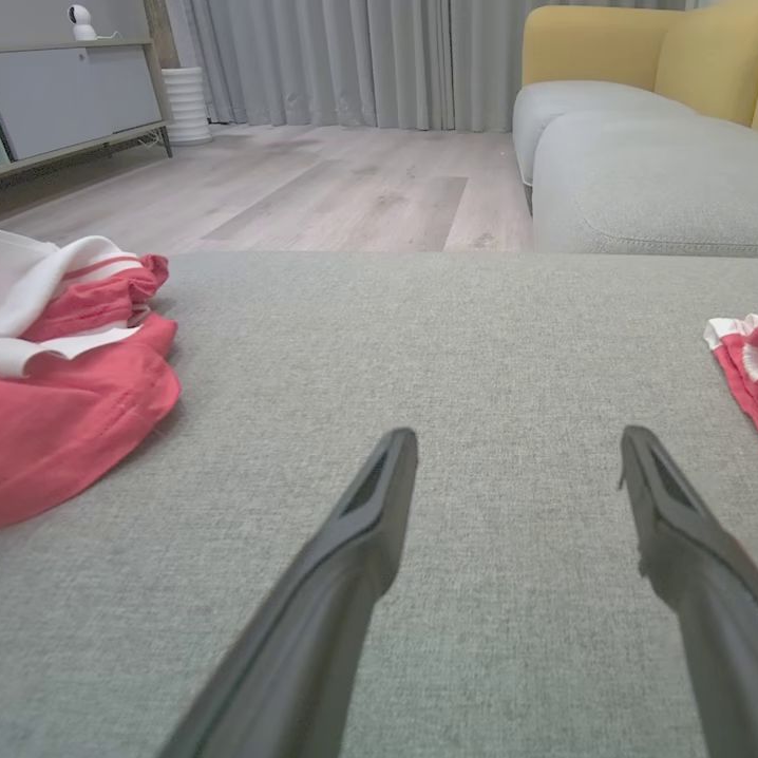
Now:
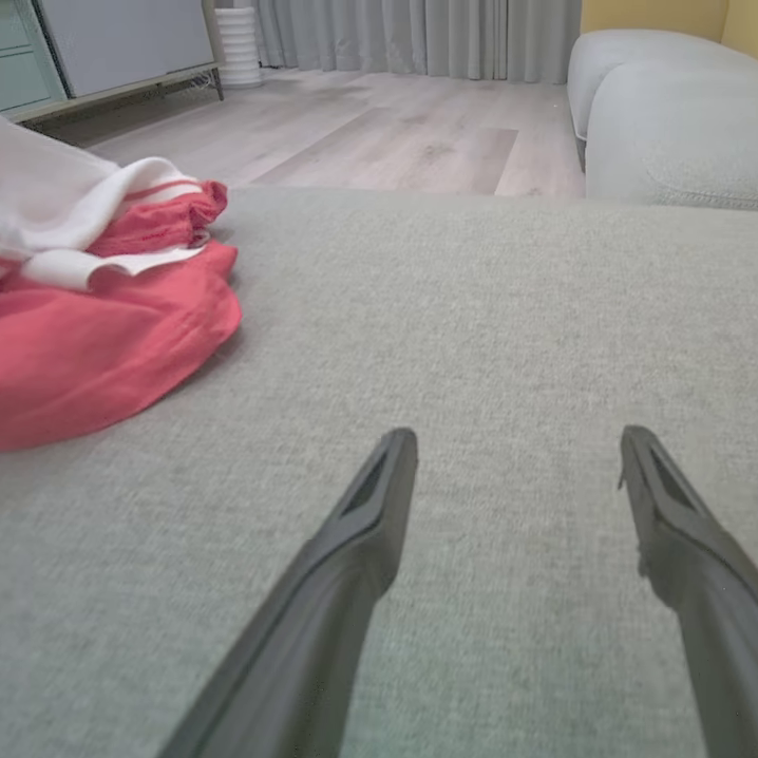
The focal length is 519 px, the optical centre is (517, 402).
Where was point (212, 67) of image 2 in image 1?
[160, 125]
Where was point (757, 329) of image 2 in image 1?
[676, 375]
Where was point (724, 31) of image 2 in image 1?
[656, 80]
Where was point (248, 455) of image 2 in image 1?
[186, 532]
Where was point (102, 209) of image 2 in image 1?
[39, 292]
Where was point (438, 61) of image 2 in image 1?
[387, 114]
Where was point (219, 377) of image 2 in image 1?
[158, 453]
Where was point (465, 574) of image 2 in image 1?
[398, 636]
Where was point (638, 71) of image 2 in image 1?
[575, 121]
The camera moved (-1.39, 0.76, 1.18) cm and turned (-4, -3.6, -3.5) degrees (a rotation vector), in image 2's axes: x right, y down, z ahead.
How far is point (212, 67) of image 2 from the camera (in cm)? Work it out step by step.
Same point in image 1: (160, 125)
Lens distortion: too large to triangulate
Depth: about 232.8 cm
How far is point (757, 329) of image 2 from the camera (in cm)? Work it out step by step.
Same point in image 1: (676, 375)
Lens distortion: small
Without the rotation = (676, 375) rotated by (4, 3.6, 3.5) degrees = (716, 349)
Disparity in x = 716 - 757 = -41 px
Pixels from centre = 716 - 517 = 199 px
Depth = (focal length * move right - pixels from centre * move ahead) / disparity = (519 * (-1.39) - 199 * 1.18) / (-41) = (-721.41 - 234.82) / (-41) = -956.23 / (-41) = 23.3 cm
